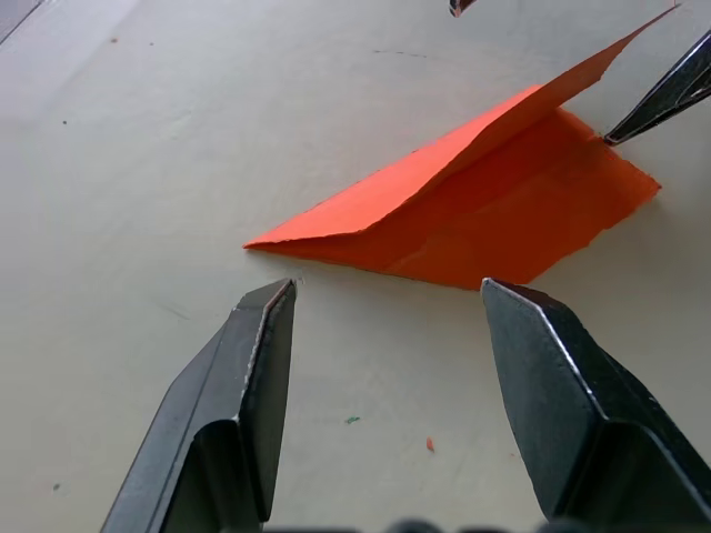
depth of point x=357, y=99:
20 centimetres.
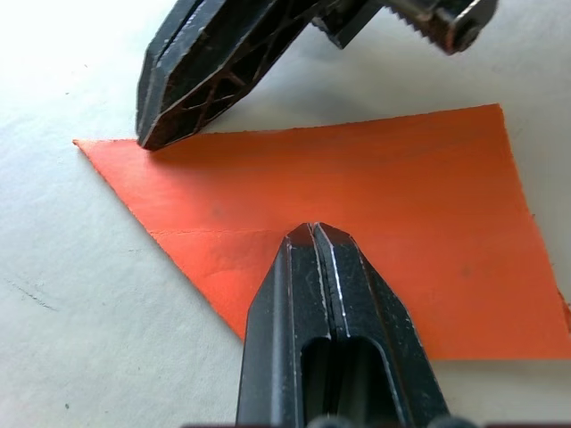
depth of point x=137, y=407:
9 centimetres.
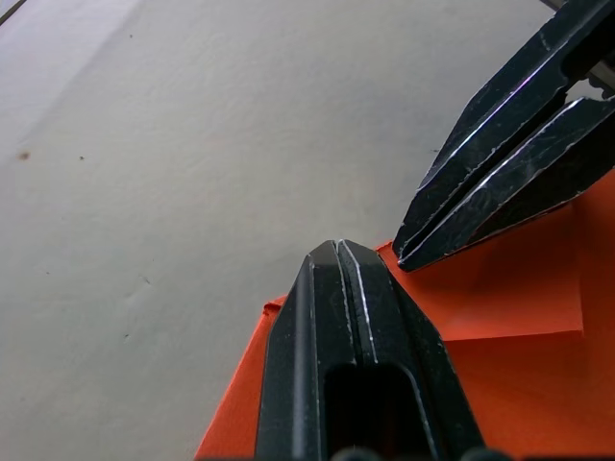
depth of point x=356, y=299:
7 centimetres.
